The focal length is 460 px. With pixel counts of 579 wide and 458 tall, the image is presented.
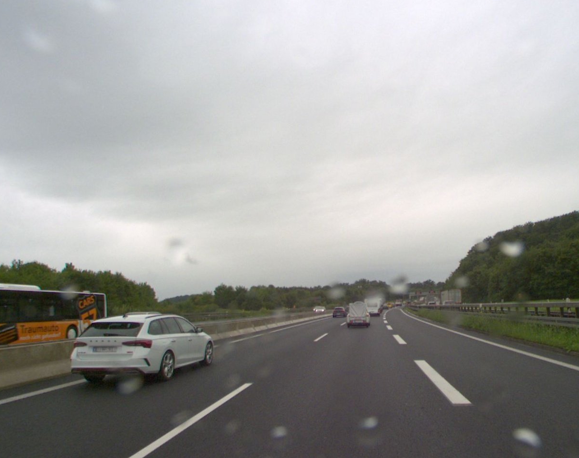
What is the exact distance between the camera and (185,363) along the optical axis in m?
11.3

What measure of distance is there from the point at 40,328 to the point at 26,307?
4.45 ft

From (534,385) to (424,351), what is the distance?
714 centimetres

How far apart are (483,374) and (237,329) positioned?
1886 centimetres

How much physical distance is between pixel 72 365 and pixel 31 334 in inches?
672

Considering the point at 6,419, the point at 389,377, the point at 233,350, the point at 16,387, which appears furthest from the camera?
the point at 233,350

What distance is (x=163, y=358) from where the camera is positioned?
398 inches

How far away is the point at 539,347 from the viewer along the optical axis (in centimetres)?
1543

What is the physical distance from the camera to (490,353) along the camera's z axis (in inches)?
525

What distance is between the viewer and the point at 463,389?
25.4 ft

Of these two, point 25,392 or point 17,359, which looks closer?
point 25,392

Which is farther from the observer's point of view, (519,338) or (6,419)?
(519,338)

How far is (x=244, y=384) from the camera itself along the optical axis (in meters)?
9.16

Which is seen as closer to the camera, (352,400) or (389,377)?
(352,400)

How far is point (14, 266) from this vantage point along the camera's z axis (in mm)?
79840

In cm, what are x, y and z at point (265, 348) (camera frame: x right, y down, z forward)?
(-82, 452, 1742)

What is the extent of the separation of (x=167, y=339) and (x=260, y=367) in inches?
111

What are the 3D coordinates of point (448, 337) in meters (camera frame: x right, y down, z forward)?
(7.77, 5.15, 21.21)

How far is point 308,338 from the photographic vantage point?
2257 cm

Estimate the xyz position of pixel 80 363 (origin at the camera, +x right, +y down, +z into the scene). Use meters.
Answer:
(-3.72, 2.46, 8.78)

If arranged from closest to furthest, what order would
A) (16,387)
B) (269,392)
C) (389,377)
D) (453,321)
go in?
(269,392)
(389,377)
(16,387)
(453,321)

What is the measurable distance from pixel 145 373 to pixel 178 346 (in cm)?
154

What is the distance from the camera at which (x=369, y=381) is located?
908 centimetres
